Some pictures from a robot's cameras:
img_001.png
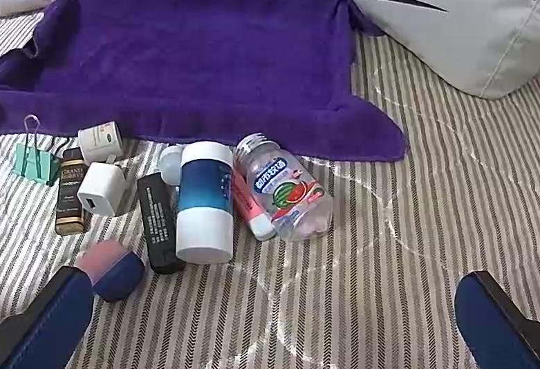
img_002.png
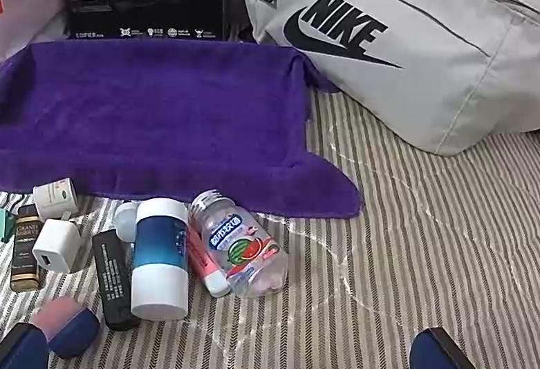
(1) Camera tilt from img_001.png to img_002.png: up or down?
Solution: Up.
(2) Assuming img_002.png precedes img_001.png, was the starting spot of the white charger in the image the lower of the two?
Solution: Yes.
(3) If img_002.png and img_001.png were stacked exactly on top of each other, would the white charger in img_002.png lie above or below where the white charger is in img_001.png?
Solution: Below.
